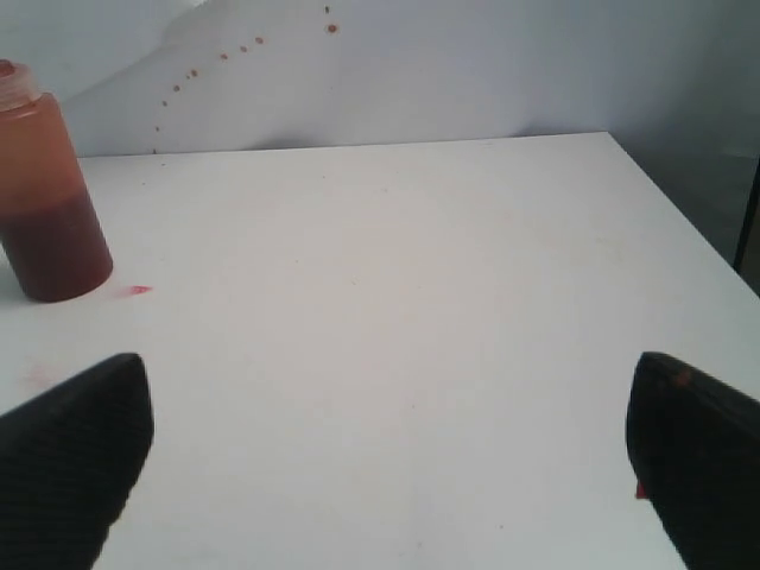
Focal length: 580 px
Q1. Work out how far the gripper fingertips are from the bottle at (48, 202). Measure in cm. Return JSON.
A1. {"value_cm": 39.9}

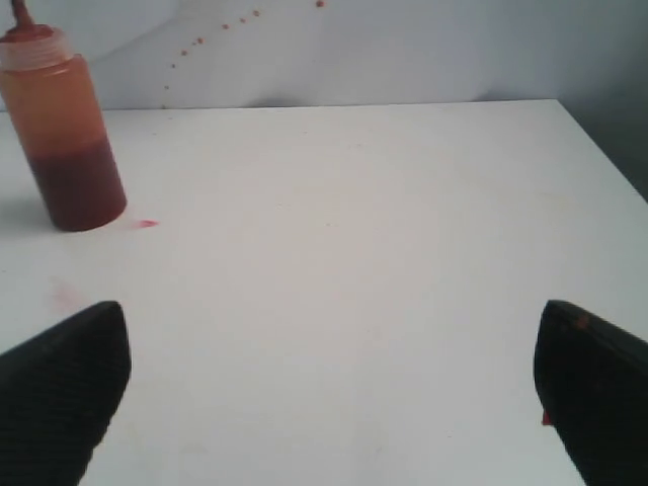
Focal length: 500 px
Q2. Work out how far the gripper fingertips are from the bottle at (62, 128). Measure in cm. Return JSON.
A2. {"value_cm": 38.7}

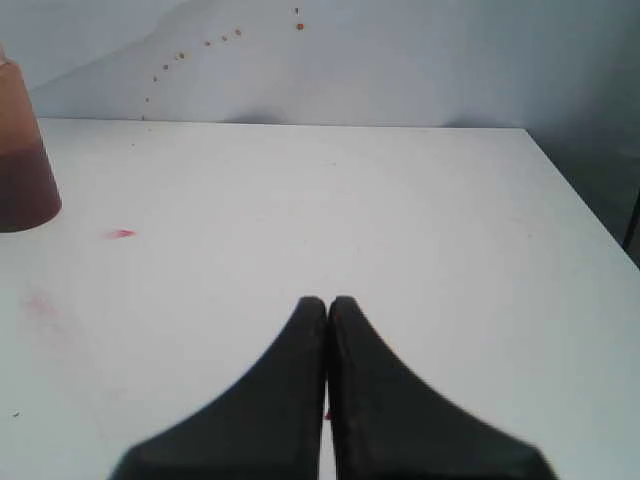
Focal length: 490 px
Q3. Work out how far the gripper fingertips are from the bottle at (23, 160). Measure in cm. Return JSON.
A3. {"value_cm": 40.5}

